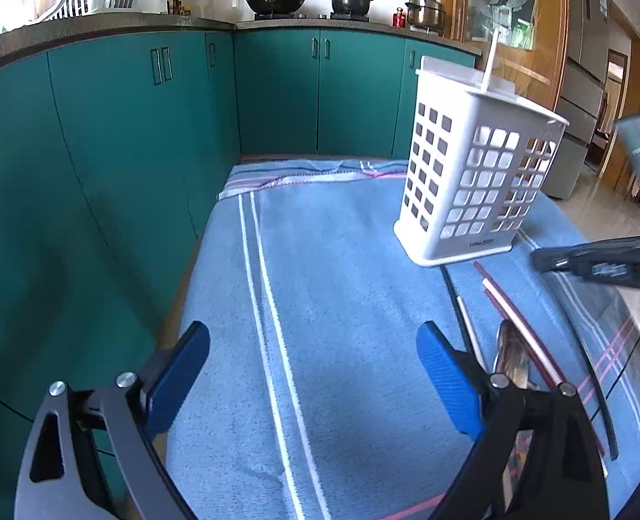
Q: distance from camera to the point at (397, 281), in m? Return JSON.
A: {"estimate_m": 0.227}
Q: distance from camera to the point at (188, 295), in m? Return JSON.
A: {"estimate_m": 0.210}
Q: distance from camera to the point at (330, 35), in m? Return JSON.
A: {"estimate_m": 0.987}
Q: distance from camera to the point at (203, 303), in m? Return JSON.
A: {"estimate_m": 0.202}
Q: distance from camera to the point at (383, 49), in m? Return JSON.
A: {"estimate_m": 1.031}
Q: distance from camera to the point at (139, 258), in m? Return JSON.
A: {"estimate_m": 0.544}
